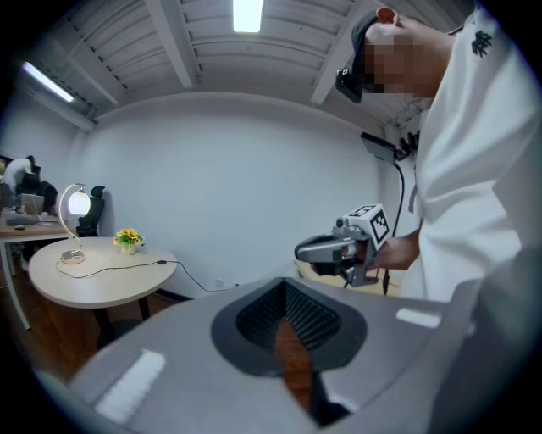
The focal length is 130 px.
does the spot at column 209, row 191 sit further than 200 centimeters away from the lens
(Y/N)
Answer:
N.
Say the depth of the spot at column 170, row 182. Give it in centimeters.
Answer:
It's 116.8 centimeters away.
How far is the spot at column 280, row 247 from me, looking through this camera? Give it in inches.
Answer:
Roughly 50.6 inches from the viewpoint.
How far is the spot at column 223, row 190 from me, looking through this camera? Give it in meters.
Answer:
Looks like 1.227 meters.
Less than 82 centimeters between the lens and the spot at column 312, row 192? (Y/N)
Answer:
N.
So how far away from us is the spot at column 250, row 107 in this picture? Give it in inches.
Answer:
48.6 inches or so.
